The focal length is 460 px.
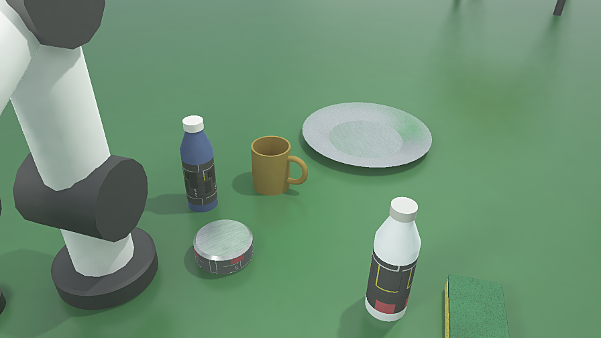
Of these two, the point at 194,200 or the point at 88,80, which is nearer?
the point at 88,80

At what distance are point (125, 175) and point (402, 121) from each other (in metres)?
0.640

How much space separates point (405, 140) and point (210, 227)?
1.533ft

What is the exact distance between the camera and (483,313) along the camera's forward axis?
1.877 feet

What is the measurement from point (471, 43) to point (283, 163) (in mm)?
987

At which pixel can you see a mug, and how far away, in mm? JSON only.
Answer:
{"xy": [274, 167], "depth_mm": 772}

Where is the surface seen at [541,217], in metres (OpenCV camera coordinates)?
(0.402, 0.081, 0.772)

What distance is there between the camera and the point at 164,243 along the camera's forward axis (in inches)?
27.64

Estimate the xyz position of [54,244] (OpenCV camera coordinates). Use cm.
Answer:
(-37.0, 11.3, 69.6)

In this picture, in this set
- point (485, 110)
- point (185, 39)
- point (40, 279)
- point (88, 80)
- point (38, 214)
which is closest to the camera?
point (88, 80)

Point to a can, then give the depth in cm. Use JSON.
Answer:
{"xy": [223, 247], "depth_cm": 65.0}

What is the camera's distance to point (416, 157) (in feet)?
2.879

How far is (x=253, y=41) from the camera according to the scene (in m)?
1.443

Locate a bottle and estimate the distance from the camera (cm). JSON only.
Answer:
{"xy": [198, 166], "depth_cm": 71.3}

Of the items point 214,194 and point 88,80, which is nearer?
point 88,80

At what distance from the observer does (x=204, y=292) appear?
62.8cm

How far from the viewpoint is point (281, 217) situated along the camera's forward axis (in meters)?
0.758

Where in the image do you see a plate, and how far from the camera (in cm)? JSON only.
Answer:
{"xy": [367, 135], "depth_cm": 97.6}

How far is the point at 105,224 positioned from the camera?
53.2cm

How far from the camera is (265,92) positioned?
114.4 cm

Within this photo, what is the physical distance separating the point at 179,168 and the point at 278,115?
283 millimetres
